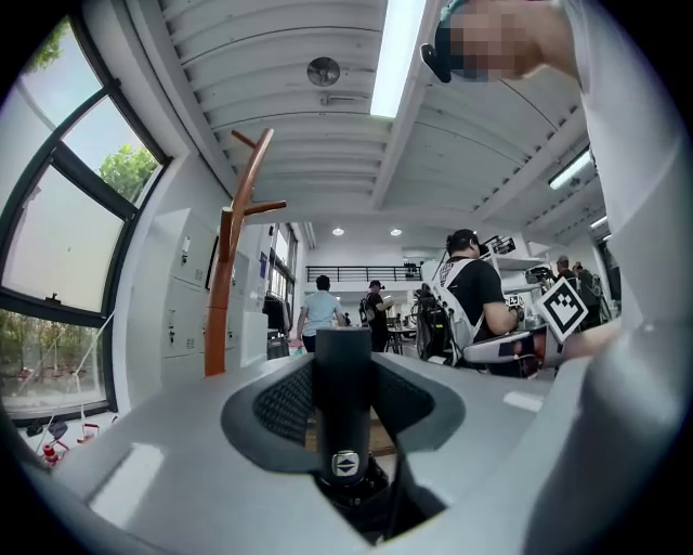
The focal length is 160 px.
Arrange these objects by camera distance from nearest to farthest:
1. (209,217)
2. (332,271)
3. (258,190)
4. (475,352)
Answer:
(475,352) → (209,217) → (258,190) → (332,271)

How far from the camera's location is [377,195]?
2004 mm

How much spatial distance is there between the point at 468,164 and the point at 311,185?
2.084 meters

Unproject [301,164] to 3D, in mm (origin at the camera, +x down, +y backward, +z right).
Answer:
(-1304, -1666, -503)

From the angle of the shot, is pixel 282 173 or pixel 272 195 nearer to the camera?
pixel 282 173

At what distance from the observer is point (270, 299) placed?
3183 millimetres

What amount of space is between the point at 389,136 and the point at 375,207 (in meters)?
0.981

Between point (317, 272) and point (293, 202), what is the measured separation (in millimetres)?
4027

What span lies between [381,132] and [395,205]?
115.3cm

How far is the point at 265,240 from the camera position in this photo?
10.147 ft

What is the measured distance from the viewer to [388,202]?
91.36 inches

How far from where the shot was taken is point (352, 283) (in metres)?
6.146

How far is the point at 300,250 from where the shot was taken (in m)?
6.075

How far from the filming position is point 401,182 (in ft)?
6.603

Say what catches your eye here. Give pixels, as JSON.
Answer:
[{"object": "black umbrella handle", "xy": [345, 426]}]

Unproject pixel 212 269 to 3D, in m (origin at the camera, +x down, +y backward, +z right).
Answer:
(-0.046, -1.009, -0.964)

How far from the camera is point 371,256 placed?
6.181m

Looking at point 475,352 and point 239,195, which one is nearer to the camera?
point 475,352
